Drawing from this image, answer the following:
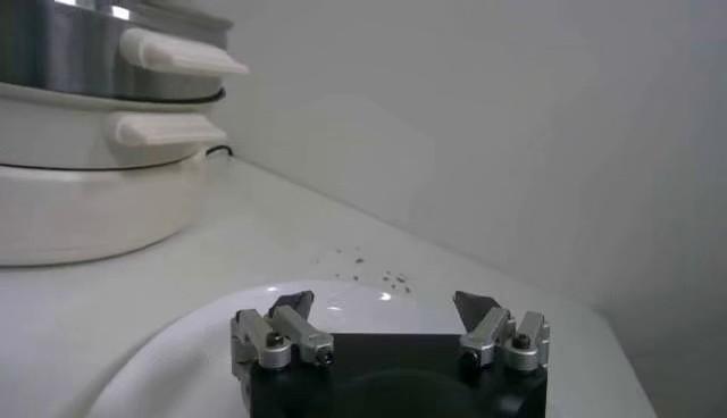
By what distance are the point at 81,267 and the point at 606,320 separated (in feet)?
1.985

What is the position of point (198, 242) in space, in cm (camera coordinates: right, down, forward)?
(-18.1, 3.1, 40.1)

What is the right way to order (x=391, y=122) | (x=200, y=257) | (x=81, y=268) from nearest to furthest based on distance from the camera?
(x=81, y=268) < (x=200, y=257) < (x=391, y=122)

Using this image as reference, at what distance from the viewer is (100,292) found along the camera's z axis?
30.0 centimetres

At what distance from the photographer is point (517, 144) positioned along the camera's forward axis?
49.7 centimetres

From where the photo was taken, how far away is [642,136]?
0.445 m

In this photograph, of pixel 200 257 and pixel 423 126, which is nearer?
pixel 200 257

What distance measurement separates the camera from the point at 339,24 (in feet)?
1.817

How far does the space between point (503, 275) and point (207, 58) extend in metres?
0.458

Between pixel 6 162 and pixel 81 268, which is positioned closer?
pixel 6 162

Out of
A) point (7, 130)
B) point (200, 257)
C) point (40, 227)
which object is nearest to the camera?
point (7, 130)

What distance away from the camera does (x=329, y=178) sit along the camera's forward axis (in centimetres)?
61.0

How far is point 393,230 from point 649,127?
1.137 feet

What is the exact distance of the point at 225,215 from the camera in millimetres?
471

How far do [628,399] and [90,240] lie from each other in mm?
518

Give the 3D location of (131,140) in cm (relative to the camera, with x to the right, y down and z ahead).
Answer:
(-17.3, -5.3, 27.3)

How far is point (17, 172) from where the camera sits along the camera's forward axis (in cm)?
26.2

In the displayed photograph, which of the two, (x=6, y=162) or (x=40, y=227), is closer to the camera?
(x=6, y=162)

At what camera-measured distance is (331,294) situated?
0.350 metres

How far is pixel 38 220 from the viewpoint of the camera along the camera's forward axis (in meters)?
0.280

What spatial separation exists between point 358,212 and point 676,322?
0.457 m

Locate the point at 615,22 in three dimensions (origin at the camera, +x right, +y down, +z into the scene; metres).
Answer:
(0.281, -0.217, 0.424)

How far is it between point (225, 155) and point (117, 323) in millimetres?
426
